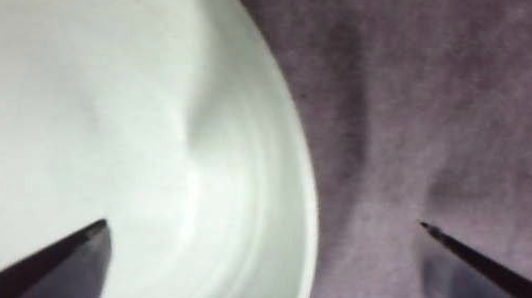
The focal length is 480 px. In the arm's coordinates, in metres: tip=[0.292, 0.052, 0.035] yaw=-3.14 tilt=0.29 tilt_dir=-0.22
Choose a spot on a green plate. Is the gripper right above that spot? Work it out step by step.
Green plate: at (50, 99)
Spot straight below the gripper: (293, 194)
Offset right in the image: about -0.088 m
Offset up in the image: about 0.026 m
Image right, in the arm's axes = (cos(yaw), sin(yaw)) = (cos(-3.14), sin(-3.14)) = (-1.000, -0.002)
Image up, in the arm's axes = (-sin(yaw), cos(yaw)) = (0.002, -1.000)
Move = offset right * image right + offset up * image up = -0.088 * (-1.000, -0.002) + 0.026 * (0.002, -1.000) = (0.088, -0.026) m
New position = tip + move = (0.292, 0.052) + (0.088, -0.026) = (0.380, 0.026) m
Distance to move = sqrt(0.088^2 + (-0.026)^2) = 0.092 m
Lined up (within 0.02 m)? 0.092 >= 0.02, so no
